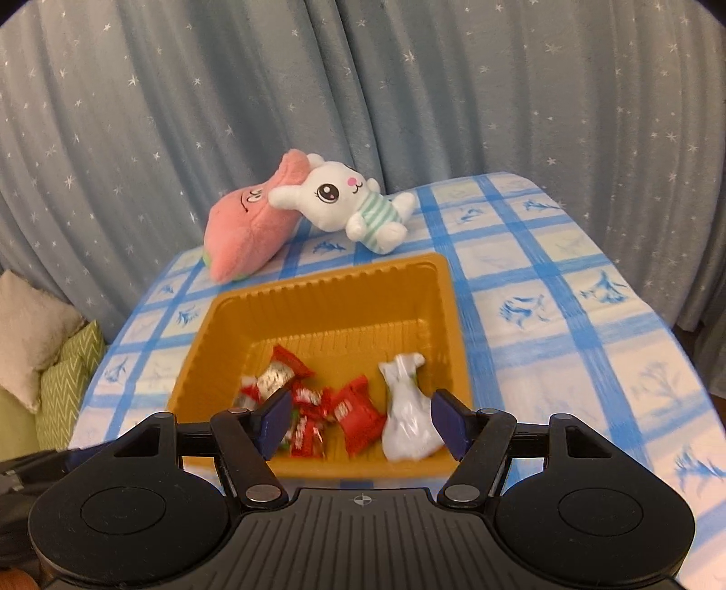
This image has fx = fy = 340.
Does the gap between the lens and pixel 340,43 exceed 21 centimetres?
Yes
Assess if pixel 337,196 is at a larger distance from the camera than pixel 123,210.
No
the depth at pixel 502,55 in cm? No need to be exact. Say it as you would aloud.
Forty-eight centimetres
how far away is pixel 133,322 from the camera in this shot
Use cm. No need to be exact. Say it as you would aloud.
Fifty-four centimetres
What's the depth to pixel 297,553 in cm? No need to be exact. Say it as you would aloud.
Four centimetres
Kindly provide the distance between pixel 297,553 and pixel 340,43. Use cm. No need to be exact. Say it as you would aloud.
Sixty-six centimetres
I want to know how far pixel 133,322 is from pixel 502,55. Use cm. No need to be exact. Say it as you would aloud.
Eighty-nine centimetres
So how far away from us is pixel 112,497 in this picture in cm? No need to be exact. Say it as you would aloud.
Four centimetres
